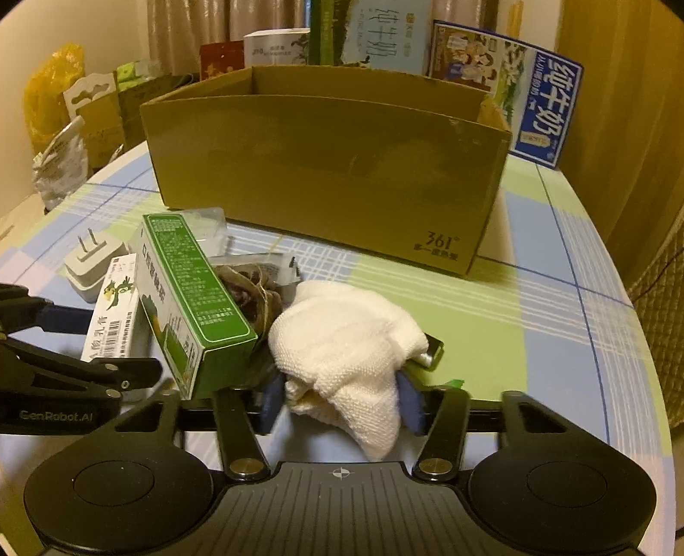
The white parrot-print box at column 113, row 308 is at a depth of 18.3 cm.
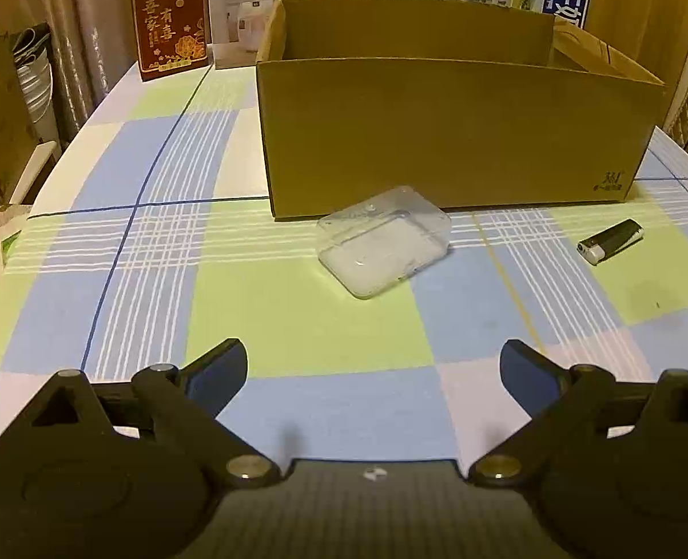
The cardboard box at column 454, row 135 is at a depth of 28.5 cm.
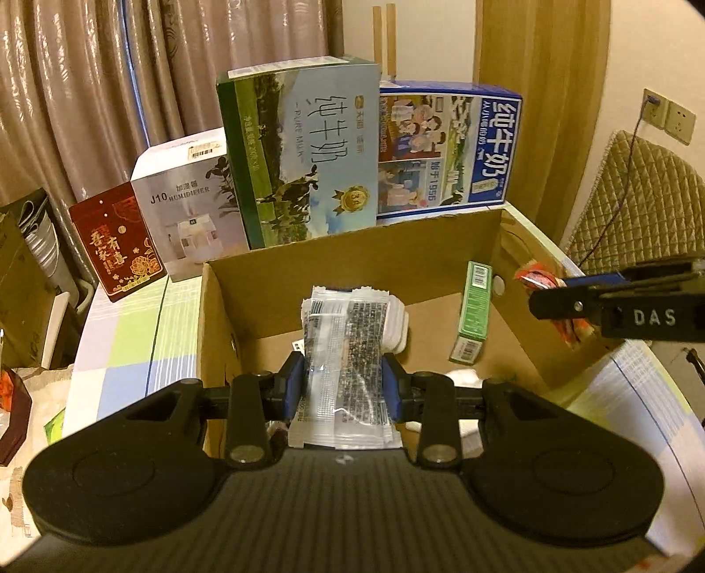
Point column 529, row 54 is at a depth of 49.3 cm.
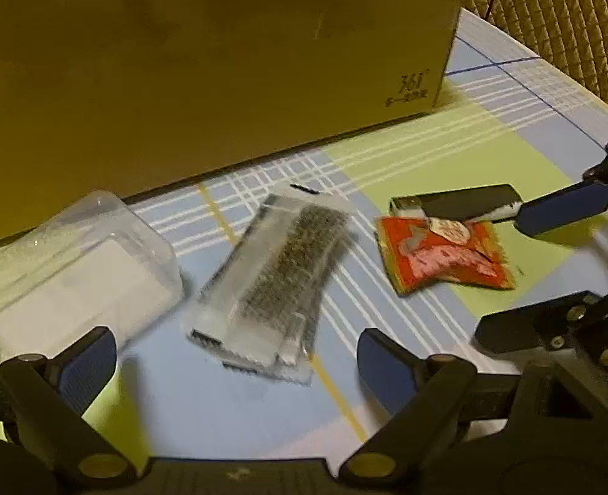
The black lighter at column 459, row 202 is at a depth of 23.6 cm.
